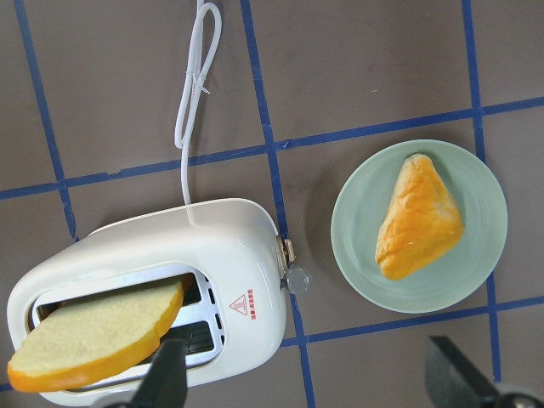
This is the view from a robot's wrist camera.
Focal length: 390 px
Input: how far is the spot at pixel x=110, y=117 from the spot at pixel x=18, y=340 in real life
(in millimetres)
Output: 244 mm
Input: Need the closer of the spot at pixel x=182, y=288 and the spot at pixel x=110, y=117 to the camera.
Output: the spot at pixel x=182, y=288
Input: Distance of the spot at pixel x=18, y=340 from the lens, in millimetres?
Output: 313 mm
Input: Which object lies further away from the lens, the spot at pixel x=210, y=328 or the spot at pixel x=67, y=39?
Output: the spot at pixel x=67, y=39
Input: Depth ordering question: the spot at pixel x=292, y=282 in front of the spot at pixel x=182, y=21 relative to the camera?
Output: yes
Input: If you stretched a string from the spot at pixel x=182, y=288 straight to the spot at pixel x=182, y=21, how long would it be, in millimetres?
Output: 287 mm
